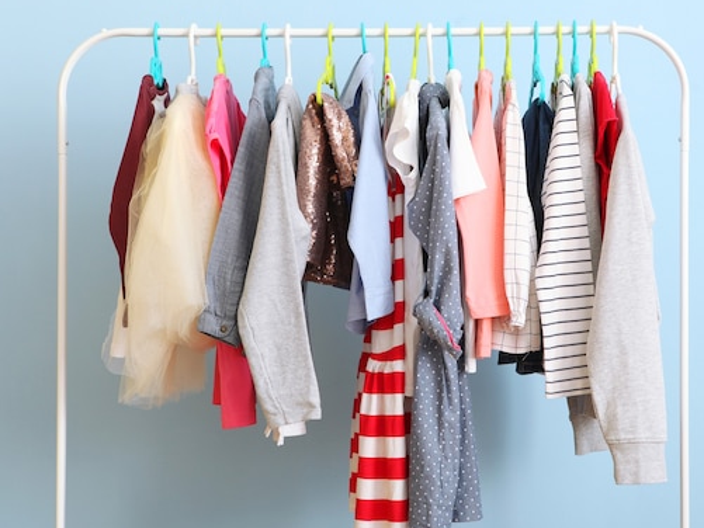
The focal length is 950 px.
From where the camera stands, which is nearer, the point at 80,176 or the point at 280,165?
the point at 280,165

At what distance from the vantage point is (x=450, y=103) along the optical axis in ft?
6.20

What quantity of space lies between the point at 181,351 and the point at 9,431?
2.81ft

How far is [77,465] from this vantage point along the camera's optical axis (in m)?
2.51

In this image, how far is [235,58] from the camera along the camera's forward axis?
2.52m

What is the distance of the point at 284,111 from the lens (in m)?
1.83

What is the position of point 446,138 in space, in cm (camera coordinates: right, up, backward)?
(18, 24, -183)

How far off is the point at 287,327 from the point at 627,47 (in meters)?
1.36

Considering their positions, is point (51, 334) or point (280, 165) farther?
point (51, 334)

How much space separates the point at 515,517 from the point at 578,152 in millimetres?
1139

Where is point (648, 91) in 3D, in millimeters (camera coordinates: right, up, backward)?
(804, 467, -2552)

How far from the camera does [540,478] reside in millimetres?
2535

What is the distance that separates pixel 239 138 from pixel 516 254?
2.02 feet

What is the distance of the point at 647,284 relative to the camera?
1771 millimetres

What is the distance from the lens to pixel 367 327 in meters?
1.95

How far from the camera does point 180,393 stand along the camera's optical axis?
1946 millimetres

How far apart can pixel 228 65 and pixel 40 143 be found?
54 centimetres

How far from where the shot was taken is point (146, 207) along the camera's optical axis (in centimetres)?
178

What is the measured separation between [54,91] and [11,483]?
1.04m

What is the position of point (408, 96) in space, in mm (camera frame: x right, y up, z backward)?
(111, 332, -1873)

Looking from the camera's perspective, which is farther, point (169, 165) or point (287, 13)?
point (287, 13)
